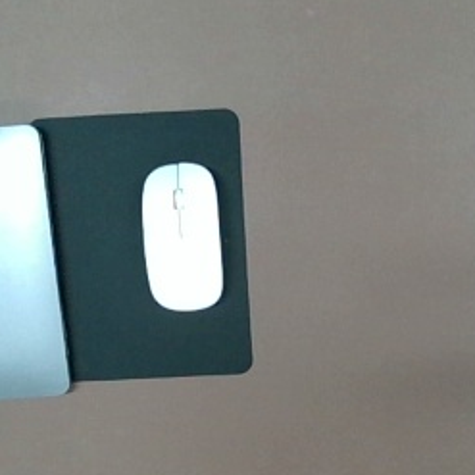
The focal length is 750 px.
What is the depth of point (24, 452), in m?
0.611
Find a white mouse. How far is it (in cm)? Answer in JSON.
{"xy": [179, 189], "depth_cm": 57.4}
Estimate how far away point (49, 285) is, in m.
0.583
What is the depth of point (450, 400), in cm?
60.9
